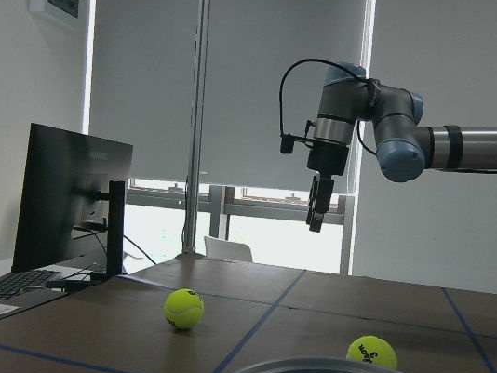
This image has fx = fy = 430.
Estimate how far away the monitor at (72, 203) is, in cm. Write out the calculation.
Physical size ≈ 31.5 cm
Edge pixels: (67, 260), (79, 133)
Size in pixels = √((79 - 67)² + (260 - 133)²) = 128 px
Depth = focal length × physical size / size in pixels = 430 × 31.5 / 128 = 105.8 cm
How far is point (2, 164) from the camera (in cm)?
225.3
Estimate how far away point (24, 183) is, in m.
0.891
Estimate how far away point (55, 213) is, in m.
0.997
